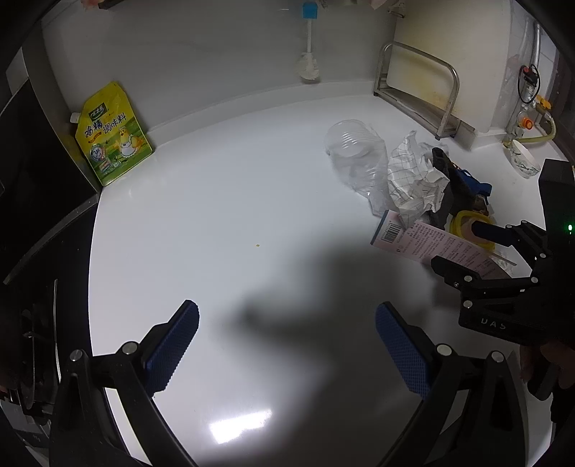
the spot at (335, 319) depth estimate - 19.0 cm
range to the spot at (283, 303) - 20.0 cm
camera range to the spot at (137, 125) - 29.1 cm
